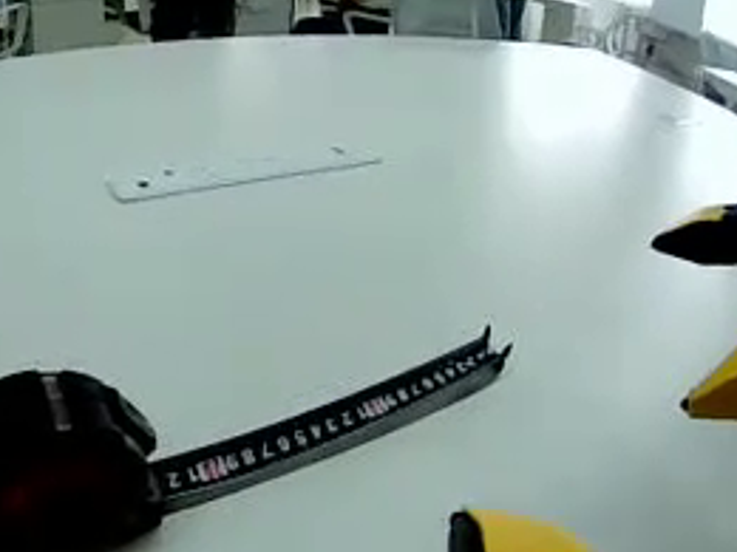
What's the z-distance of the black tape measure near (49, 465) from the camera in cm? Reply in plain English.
The distance from the camera to the black tape measure near (49, 465) comes out to 17.9 cm.

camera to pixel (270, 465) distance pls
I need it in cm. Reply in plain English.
Looking through the camera, pixel (270, 465) is about 28.2 cm away.

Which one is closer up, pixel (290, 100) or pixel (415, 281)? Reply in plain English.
Between pixel (290, 100) and pixel (415, 281), the one that comes first in depth is pixel (415, 281).

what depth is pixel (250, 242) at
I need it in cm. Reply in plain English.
From the look of it, pixel (250, 242) is 46.5 cm from the camera.

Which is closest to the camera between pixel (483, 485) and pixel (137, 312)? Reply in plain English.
Of pixel (137, 312) and pixel (483, 485), the one nearer the lens is pixel (483, 485).

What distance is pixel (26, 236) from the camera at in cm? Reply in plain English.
The distance from the camera to pixel (26, 236) comes out to 40.7 cm.

